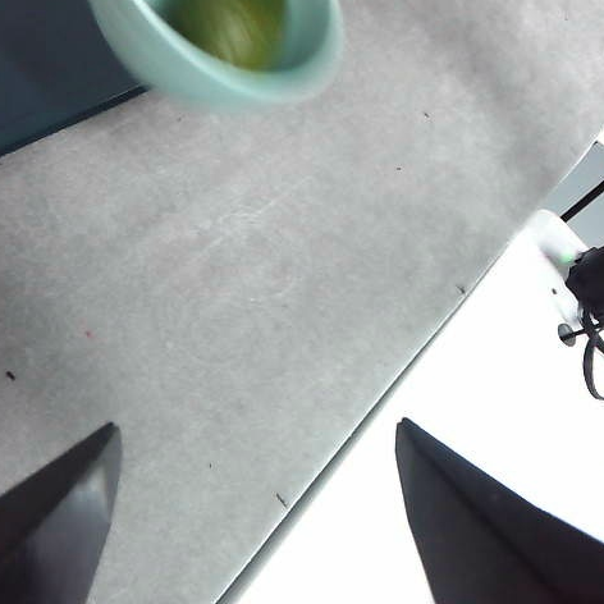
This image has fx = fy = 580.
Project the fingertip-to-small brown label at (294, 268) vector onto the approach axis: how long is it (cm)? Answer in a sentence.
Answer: This photo doesn't show any small brown label.
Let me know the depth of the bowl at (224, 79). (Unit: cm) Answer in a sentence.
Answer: In camera coordinates, the bowl at (224, 79) has a depth of 23.3 centimetres.
